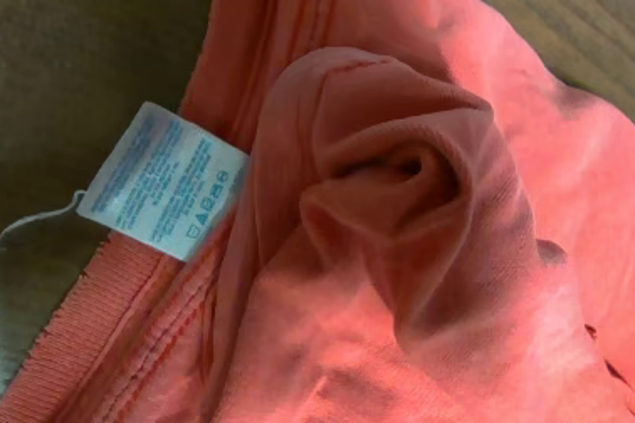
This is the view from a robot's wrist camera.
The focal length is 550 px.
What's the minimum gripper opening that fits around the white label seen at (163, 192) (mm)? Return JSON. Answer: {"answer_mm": 30}
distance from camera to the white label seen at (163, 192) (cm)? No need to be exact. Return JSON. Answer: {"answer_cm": 13}
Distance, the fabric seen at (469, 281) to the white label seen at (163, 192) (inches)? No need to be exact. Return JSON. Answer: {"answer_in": 3}
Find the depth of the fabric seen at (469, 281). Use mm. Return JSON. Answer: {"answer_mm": 129}
